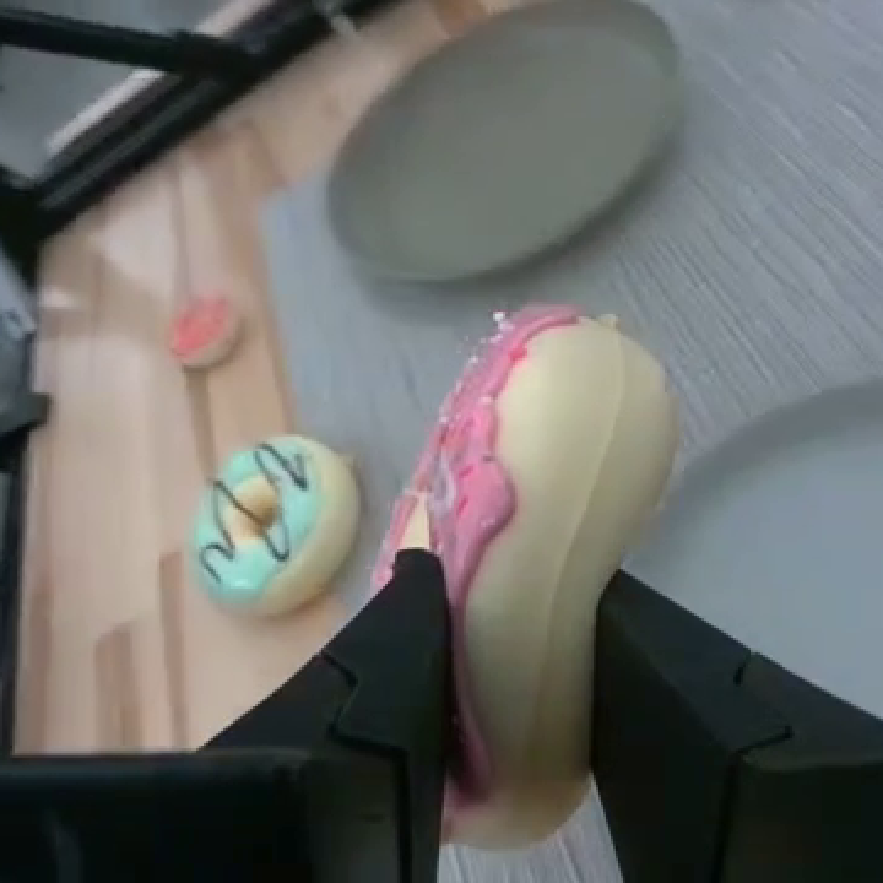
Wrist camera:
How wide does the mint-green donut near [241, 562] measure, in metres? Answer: Around 0.076 m, I'd say.
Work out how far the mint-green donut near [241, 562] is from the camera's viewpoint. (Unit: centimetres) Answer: Looks like 33.7 cm.
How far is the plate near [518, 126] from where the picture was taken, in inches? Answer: Maybe 17.0 in.
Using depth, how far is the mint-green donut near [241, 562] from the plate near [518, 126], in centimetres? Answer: ~27.4 cm
